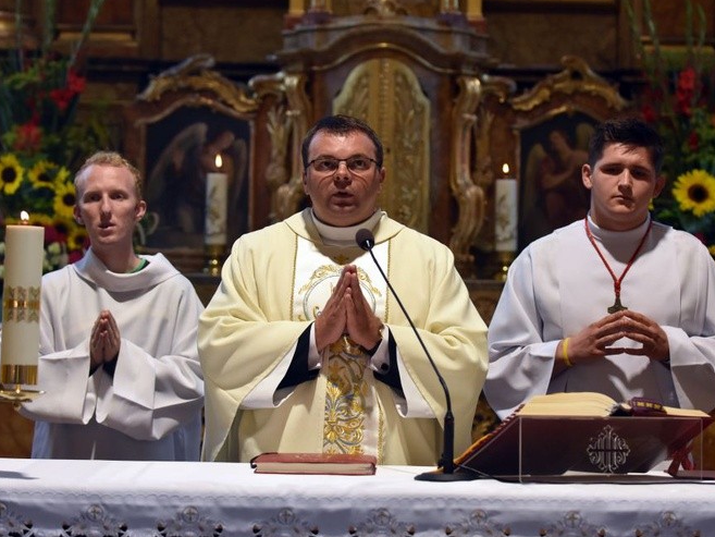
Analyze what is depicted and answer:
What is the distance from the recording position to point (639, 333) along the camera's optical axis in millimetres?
8086

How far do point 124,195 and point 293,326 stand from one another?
1272mm

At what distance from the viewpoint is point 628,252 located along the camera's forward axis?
8824mm

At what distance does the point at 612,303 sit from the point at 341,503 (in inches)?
108

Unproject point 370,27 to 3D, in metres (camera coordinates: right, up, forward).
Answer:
(0.07, 1.23, 13.32)

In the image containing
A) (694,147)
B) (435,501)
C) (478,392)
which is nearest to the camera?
(435,501)

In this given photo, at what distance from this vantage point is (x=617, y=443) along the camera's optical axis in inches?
259

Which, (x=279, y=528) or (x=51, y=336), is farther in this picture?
(x=51, y=336)

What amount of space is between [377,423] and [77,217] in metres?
1.56

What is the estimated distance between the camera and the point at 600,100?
1418 cm

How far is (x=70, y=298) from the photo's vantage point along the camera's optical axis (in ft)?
29.5

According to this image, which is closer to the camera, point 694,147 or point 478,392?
point 478,392

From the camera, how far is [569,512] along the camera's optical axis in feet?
20.1

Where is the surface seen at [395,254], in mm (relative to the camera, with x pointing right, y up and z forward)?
(124, 46, 8426)

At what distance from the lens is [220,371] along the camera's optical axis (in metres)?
7.88

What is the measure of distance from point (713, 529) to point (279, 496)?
3.38 feet

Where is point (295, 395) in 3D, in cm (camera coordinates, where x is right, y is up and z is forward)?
(-19, -39, 798)

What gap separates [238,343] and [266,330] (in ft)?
0.30

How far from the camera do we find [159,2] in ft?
51.0

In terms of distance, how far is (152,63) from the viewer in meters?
15.0

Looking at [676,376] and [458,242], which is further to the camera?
[458,242]

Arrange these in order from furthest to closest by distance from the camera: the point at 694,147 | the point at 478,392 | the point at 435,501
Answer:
the point at 694,147, the point at 478,392, the point at 435,501

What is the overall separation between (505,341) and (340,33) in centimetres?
505
